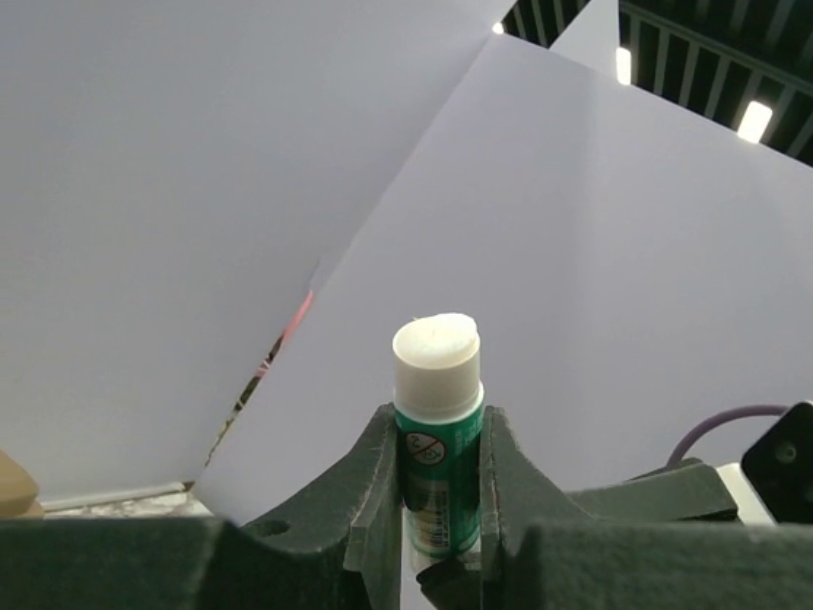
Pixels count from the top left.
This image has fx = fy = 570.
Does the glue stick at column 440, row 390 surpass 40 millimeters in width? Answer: No
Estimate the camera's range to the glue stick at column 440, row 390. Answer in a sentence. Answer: The estimated depth of the glue stick at column 440, row 390 from the camera is 113 millimeters.
